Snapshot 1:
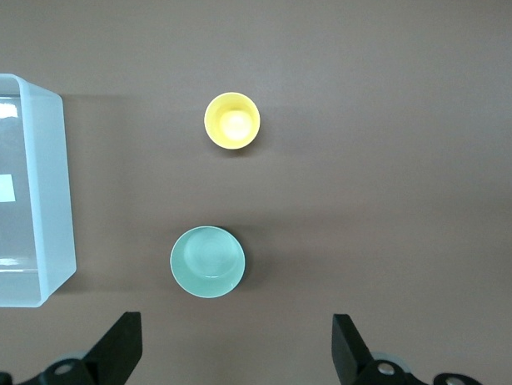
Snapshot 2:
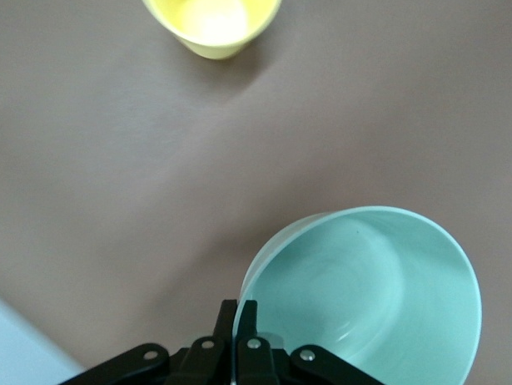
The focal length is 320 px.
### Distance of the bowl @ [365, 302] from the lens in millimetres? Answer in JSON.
{"value_mm": 192}

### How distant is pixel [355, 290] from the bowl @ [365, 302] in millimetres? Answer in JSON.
{"value_mm": 10}

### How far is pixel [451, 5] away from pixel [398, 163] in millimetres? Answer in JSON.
{"value_mm": 135}

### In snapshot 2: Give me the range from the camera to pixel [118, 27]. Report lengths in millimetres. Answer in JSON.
{"value_mm": 240}

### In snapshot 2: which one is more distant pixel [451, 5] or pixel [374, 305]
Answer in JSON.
{"value": "pixel [451, 5]"}

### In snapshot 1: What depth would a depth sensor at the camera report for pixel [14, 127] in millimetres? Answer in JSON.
{"value_mm": 528}

